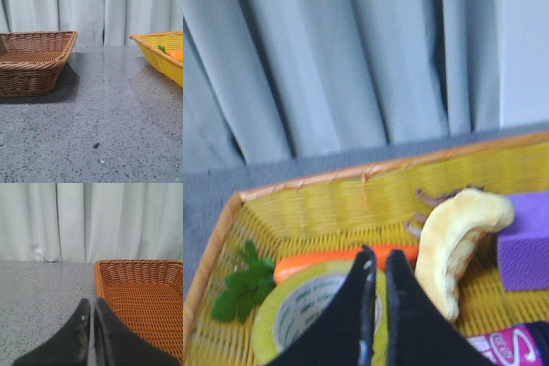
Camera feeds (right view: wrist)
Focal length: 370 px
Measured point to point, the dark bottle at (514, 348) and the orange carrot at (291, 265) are 0.20 metres apart.
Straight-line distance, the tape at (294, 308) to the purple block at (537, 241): 0.20 metres.
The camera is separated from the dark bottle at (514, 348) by 0.24 metres.
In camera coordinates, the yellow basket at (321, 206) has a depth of 0.43 metres.
